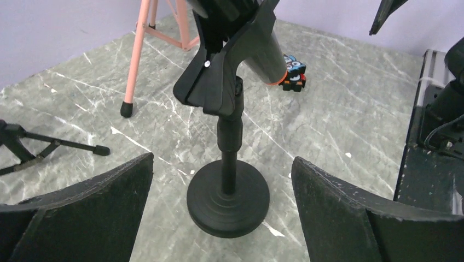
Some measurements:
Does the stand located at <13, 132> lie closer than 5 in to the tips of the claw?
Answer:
No
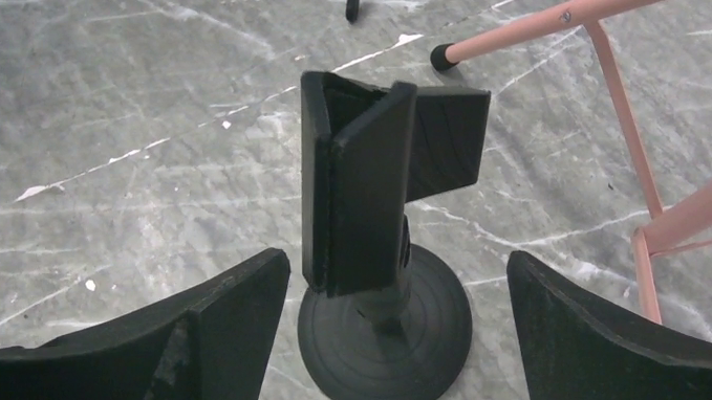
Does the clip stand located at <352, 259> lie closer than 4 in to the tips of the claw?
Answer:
Yes
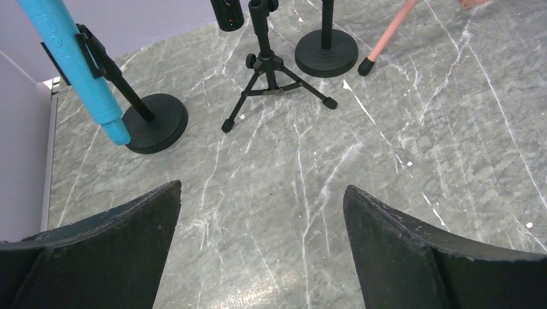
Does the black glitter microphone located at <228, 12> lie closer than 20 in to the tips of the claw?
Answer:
Yes
